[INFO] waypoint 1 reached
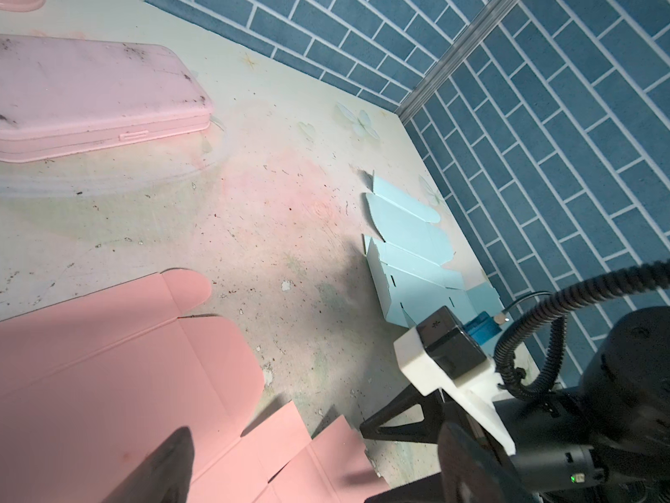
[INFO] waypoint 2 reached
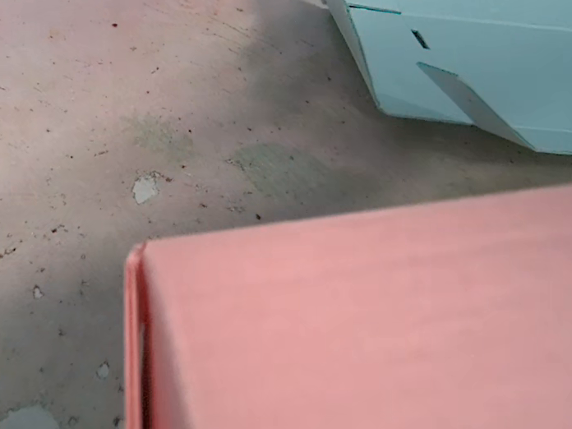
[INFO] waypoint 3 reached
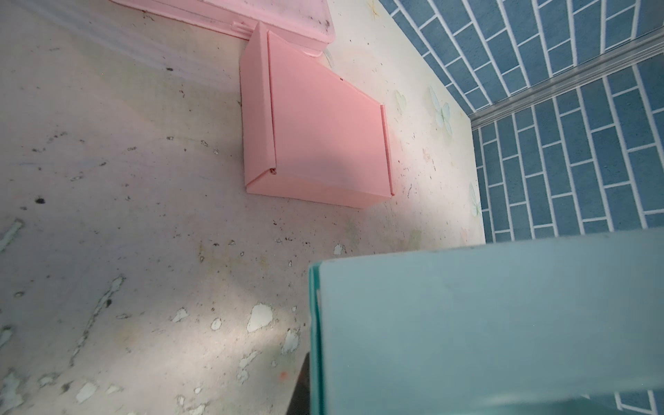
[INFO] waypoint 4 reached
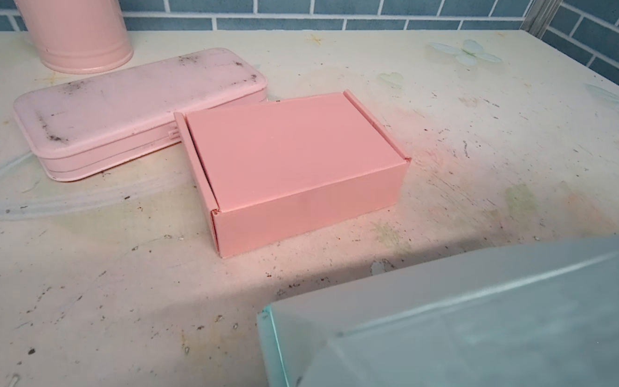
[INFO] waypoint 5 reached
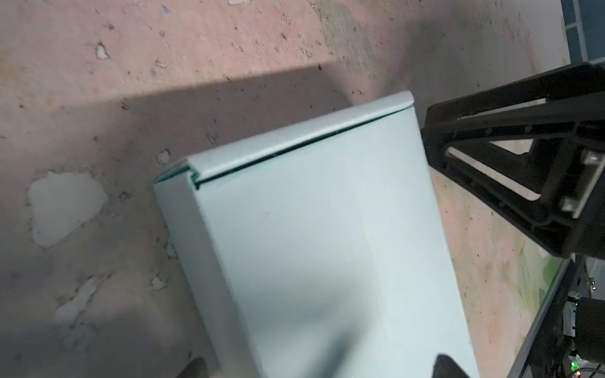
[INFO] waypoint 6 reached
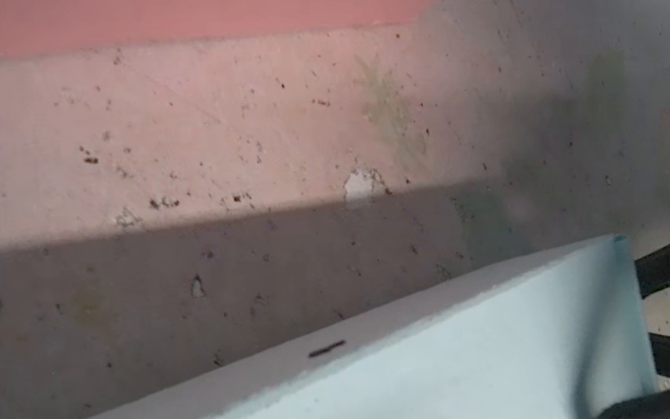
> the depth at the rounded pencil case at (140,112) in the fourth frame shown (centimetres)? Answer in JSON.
{"value_cm": 26.3}
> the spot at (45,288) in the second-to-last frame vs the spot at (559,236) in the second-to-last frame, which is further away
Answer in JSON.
{"value": "spot at (559,236) in the second-to-last frame"}
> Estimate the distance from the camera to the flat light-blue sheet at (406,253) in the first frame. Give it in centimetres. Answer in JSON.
{"value_cm": 48.9}
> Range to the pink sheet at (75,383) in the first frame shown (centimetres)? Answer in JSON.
{"value_cm": 16.3}
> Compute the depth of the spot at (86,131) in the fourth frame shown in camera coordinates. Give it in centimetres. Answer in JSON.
{"value_cm": 24.1}
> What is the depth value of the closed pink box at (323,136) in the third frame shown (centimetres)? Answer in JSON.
{"value_cm": 19.3}
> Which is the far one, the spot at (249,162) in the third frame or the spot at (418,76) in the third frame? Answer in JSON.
{"value": "spot at (418,76) in the third frame"}
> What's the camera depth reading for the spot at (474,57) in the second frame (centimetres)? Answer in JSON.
{"value_cm": 34.0}
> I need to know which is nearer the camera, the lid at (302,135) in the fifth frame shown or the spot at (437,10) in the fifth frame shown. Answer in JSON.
{"value": "lid at (302,135) in the fifth frame shown"}
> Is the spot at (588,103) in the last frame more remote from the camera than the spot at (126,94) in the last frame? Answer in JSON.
{"value": true}
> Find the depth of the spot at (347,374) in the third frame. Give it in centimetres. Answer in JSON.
{"value_cm": 5.7}
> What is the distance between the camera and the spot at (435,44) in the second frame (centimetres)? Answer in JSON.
{"value_cm": 33.7}
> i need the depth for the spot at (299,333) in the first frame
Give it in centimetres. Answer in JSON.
{"value_cm": 28.5}
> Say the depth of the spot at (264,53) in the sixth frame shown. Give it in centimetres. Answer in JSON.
{"value_cm": 16.8}
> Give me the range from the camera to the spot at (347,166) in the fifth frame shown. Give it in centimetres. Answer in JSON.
{"value_cm": 11.1}
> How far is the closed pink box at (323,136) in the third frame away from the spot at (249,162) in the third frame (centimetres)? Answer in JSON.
{"value_cm": 6.4}
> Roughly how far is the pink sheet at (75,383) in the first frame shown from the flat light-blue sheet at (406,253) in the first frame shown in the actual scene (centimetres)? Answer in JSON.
{"value_cm": 43.9}
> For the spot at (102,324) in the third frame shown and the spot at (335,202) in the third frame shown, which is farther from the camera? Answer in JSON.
{"value": "spot at (335,202) in the third frame shown"}
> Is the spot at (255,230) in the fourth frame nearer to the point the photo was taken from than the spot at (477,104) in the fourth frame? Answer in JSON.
{"value": true}
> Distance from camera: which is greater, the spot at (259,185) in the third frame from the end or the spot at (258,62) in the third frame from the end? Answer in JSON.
{"value": "spot at (258,62) in the third frame from the end"}
